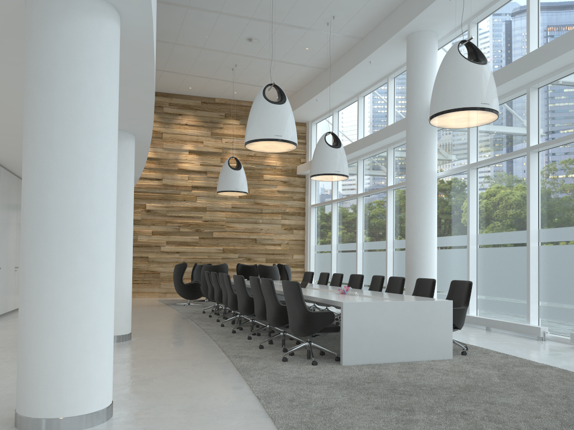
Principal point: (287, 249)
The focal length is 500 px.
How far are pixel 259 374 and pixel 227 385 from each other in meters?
0.49

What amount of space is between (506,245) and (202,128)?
10876mm

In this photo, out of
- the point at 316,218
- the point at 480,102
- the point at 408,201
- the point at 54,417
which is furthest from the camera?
the point at 316,218

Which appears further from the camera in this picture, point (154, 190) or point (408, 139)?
point (154, 190)

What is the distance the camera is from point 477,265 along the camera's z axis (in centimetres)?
990

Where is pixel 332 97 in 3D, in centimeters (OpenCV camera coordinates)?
(136, -455, 1485)

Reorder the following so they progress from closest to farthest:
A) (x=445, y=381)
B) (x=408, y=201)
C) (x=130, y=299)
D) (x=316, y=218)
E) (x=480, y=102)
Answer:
(x=445, y=381) < (x=480, y=102) < (x=130, y=299) < (x=408, y=201) < (x=316, y=218)

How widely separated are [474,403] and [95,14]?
4.25 meters

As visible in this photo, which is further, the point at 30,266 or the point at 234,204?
the point at 234,204

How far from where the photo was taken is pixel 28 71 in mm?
3538

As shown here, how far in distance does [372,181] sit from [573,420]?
35.1 ft

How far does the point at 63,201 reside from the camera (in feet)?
11.3

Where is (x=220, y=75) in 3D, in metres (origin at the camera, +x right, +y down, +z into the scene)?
(-1.97, -5.15, 14.73)

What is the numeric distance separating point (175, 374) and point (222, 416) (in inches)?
60.7

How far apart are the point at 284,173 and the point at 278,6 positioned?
7.16m

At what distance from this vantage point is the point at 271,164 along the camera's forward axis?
17.2 m

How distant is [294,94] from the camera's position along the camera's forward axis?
53.3ft

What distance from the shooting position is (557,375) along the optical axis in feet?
17.4

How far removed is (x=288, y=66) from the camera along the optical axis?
1400 cm

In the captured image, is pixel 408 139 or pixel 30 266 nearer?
pixel 30 266

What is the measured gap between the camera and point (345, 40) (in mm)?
12268

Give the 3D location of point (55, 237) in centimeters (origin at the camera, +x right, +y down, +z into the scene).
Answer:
(-160, -8, 343)

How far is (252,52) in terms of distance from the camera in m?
13.1
